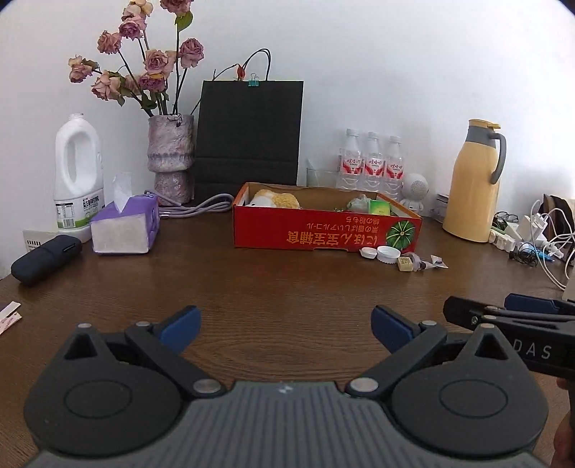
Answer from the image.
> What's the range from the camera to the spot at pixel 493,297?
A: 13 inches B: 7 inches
A
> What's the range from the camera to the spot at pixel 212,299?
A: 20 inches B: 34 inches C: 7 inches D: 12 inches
D
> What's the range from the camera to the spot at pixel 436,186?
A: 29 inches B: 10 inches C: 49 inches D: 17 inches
A
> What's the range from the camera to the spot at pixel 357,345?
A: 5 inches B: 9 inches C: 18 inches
B
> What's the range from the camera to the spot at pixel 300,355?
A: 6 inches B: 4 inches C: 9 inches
C
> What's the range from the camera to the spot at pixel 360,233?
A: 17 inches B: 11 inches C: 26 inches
A
